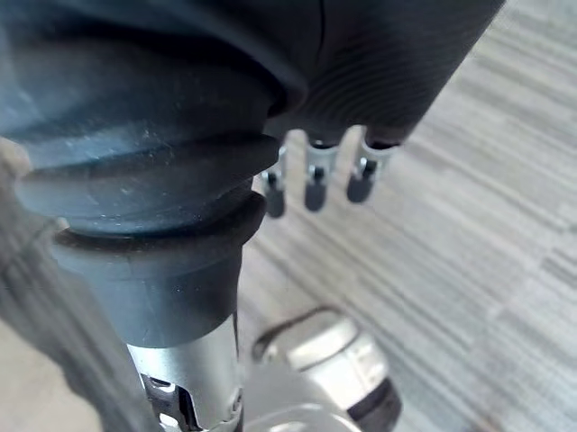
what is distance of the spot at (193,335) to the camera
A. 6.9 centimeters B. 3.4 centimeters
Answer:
A
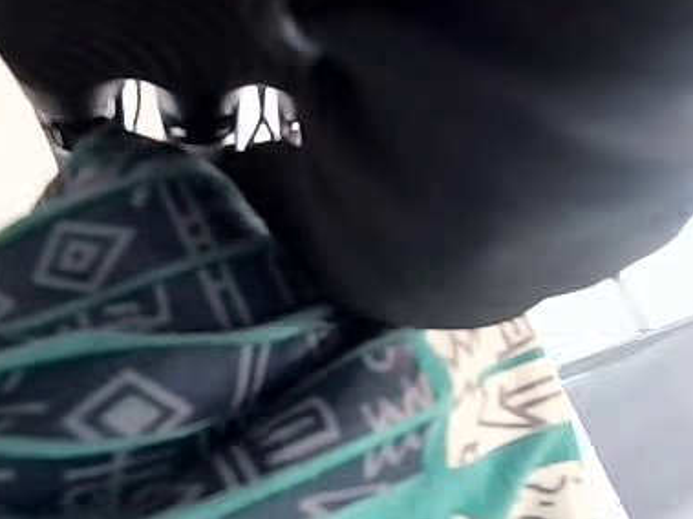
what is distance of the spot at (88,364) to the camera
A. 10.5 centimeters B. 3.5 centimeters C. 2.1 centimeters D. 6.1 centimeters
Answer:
D
